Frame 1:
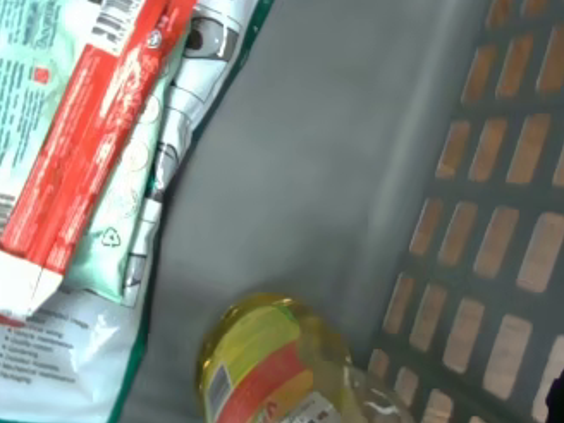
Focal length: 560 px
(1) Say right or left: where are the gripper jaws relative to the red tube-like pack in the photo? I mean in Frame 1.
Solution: right
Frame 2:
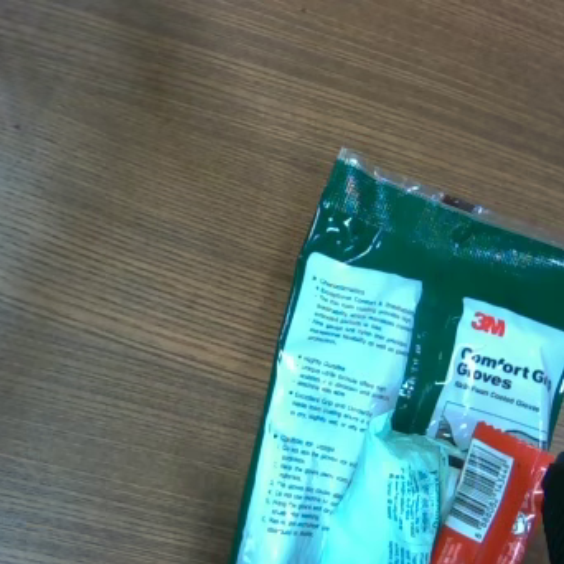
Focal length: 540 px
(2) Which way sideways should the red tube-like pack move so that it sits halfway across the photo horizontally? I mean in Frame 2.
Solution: left
